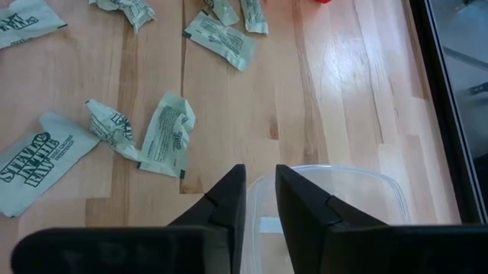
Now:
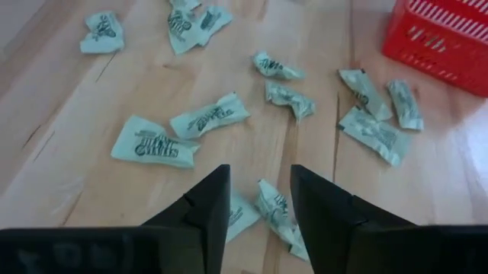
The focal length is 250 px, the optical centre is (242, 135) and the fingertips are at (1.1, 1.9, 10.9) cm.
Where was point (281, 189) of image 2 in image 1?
[122, 109]
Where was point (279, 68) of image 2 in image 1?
out of view
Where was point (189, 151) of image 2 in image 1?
out of view
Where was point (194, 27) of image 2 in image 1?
out of view
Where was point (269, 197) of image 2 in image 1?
[105, 118]
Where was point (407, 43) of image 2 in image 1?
out of view
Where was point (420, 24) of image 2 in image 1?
out of view
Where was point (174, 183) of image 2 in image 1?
out of view
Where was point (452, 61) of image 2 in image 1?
out of view
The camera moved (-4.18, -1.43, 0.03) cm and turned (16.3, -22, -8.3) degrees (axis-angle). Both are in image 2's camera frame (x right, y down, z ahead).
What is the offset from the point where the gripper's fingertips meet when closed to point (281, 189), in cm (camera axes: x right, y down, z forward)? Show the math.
In image 1: (122, 109)
Lens distortion: small
Without the rotation = (122, 109) rotated by (-16.3, 22, 8.3) degrees = (226, 171)
Parallax in x = 226 - 281 = -55 px
Pixels from centre = 226 - 242 = -16 px
Depth = (focal length · move right - pixels from centre · move ahead) / parallax = (250 · (-4.18) - (-16) · 0.03) / (-55) = (-1045 - (-0.48)) / (-55) = -1044.52 / (-55) = 19.0 cm
Right of the camera = (x - centre x) · depth / focal length = (281 - 242) · 19.0 / 250 = 3.0 cm
Down from the camera = (y - centre y) · depth / focal length = (189 - 135) · 19.0 / 250 = 4.1 cm
Offset = (right, down, depth) - fingertips = (3.0, 4.1, 19.0) - (1.1, 1.9, 10.9) = (1.9, 2.2, 8.1) cm
Between the fingers? no
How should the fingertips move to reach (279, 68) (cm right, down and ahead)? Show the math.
In image 1: out of view, so can't triangulate
Depth ≈ 23.1 cm
Right of the camera = (x - centre x) · depth / focal length = (279 - 242) · 23.1 / 250 = 3.4 cm
Down from the camera = (y - centre y) · depth / focal length = (68 - 135) · 23.1 / 250 = -6.2 cm
Offset = (right, down, depth) - fingertips = (3.4, -6.2, 23.1) - (1.1, 1.9, 10.9) = (2.3, -8.1, 12.2) cm
Between the fingers? no
